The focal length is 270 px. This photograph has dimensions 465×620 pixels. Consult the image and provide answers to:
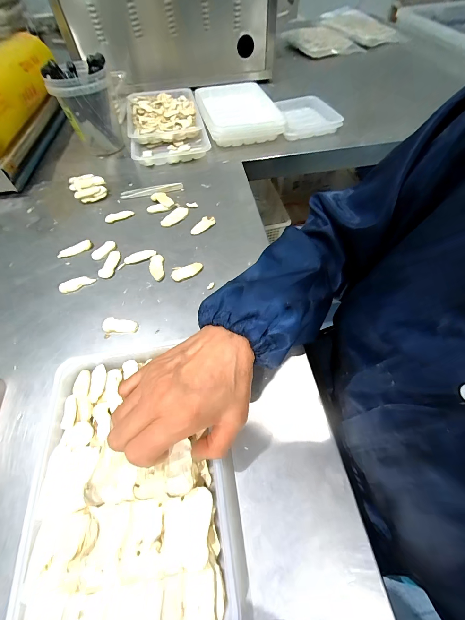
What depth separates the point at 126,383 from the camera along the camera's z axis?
0.23 m

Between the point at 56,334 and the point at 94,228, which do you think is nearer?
the point at 56,334

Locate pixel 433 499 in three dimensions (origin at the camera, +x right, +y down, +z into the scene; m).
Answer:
(0.128, 0.121, 0.170)

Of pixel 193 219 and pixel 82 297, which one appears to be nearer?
pixel 82 297

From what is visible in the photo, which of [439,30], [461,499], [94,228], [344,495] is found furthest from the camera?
[439,30]

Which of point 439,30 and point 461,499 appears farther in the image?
point 439,30

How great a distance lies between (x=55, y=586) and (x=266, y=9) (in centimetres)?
115.0

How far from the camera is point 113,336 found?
1.078 feet

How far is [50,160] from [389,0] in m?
2.34

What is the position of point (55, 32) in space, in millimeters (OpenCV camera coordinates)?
(-486, -760, 730)

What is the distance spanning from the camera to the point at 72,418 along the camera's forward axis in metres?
0.26

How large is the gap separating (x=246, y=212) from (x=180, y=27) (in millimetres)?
604

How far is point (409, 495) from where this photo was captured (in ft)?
0.62

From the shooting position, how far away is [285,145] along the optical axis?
57.5cm

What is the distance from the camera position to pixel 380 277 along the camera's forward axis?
0.23m

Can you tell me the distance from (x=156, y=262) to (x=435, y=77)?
1.39 meters

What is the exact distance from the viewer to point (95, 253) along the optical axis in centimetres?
40.2

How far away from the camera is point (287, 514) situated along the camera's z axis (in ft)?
0.75

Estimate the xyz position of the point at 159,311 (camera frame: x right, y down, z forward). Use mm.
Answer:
(-95, 2, 348)

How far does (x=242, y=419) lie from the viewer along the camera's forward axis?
218 mm

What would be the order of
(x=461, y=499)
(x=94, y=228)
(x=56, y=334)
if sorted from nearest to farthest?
(x=461, y=499) → (x=56, y=334) → (x=94, y=228)

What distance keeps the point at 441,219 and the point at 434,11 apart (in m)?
1.51

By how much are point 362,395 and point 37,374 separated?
0.34m
